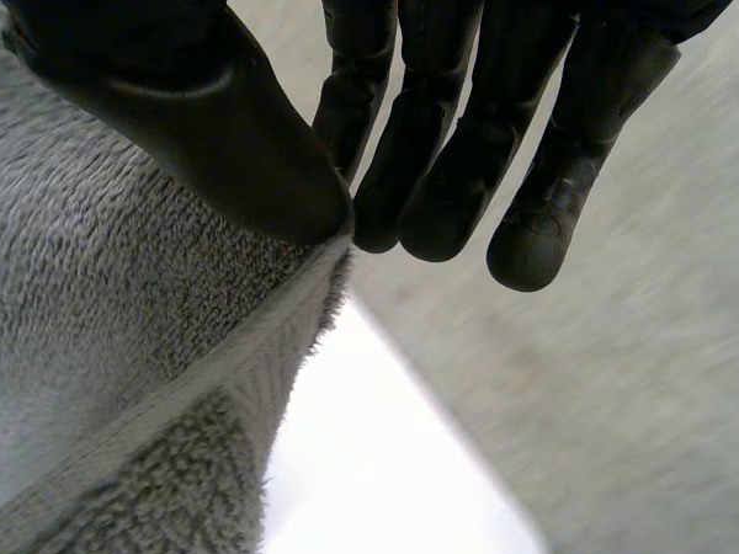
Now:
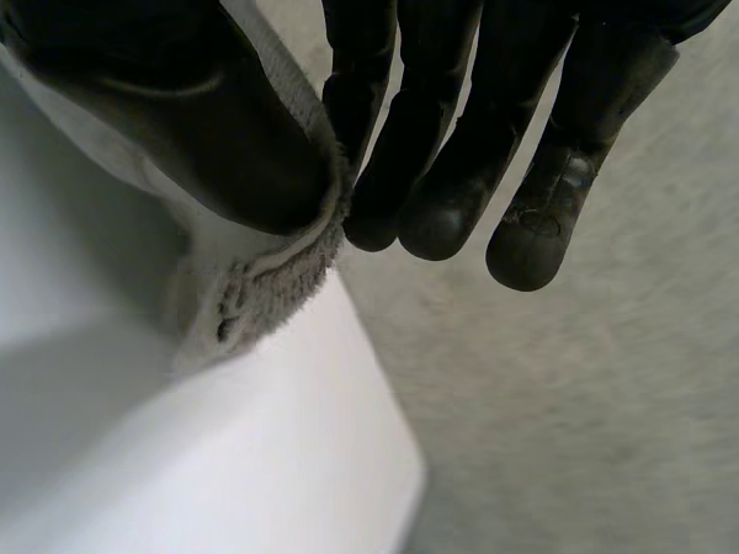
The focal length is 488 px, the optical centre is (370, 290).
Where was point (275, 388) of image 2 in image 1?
[374, 517]
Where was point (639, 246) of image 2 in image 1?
[704, 289]
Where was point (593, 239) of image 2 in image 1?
[652, 292]
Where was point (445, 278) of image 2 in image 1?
[516, 359]
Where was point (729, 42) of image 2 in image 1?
[731, 76]
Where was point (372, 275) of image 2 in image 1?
[446, 369]
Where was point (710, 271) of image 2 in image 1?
out of view
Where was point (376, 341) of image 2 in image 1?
[466, 431]
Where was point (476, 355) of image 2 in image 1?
[566, 427]
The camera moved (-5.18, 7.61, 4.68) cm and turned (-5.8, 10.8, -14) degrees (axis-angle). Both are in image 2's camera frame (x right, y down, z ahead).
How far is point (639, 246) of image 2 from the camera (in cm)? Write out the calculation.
In image 1: (704, 289)
Lens distortion: small
With the camera's turn undone = (704, 289) rotated by (5.8, -10.8, 14) degrees = (580, 305)
Disparity in x = 580 − 639 = -59 px
Pixels from centre = 580 − 370 = 210 px
Depth = (focal length × move right − pixels from centre × move ahead) ÷ disparity = (488 × (-5.18) − 210 × 4.68) ÷ (-59) = (-2527.84 − 982.8) ÷ (-59) = -3510.64 ÷ (-59) = 59.5 cm
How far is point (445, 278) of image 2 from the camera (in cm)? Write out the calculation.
In image 1: (516, 359)
Lens distortion: small
With the camera's turn undone = (516, 359) rotated by (5.8, -10.8, 14) degrees = (406, 329)
Disparity in y = 329 − 278 = 51 px
Pixels from centre = 329 − 290 = 39 px
Depth = (focal length × move down − pixels from centre × move ahead) ÷ disparity = (488 × 7.61 − 39 × 4.68) ÷ 51 = (3713.68 − 182.52) ÷ 51 = 3531.16 ÷ 51 = 69.2 cm
